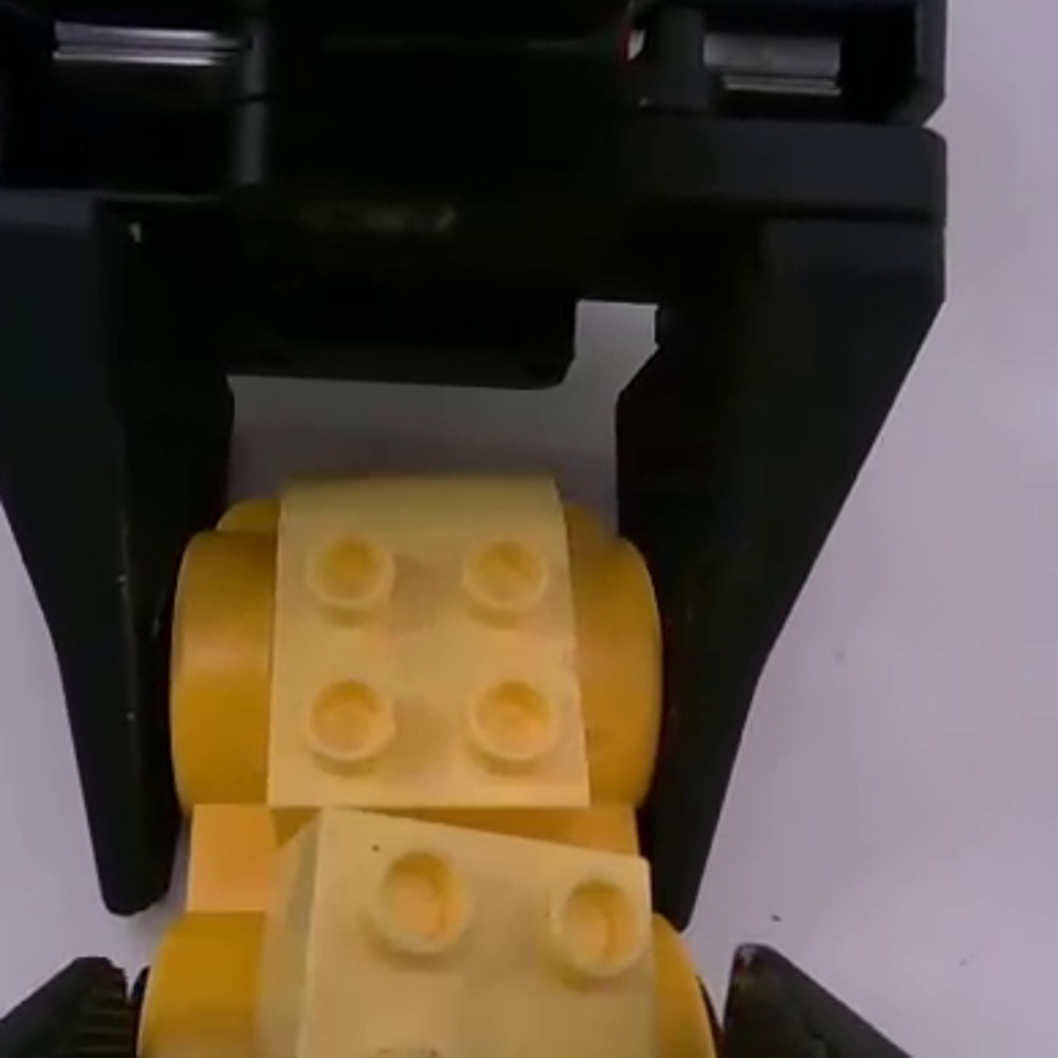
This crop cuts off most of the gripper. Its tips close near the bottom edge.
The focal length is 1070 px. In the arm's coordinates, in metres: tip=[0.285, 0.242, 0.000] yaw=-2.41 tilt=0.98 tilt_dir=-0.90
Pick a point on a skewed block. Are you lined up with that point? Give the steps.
Skewed block: pixel (470, 1048)
Going straight down, the gripper lands at: (425, 1013)
Offset right in the image ~ 0.004 m
Offset up in the image ~ -0.003 m
Image right, in the arm's axes = (cos(yaw), sin(yaw)) = (cos(-2.41), sin(-2.41)) = (-0.744, -0.668)
Image up, in the arm's axes = (-sin(yaw), cos(yaw)) = (0.668, -0.744)
Move = offset right * image right + offset up * image up = 0.004 * (-0.744, -0.668) + (-0.003) * (0.668, -0.744) = (-0.005, 0.000) m
Goal = tip + move = (0.285, 0.242) + (-0.005, 0.000) = (0.280, 0.242) m
Distance to move = sqrt((-0.005)**2 + 0.000**2) = 0.005 m
Lined up (within 0.02 m)? 0.005 < 0.02, so yes
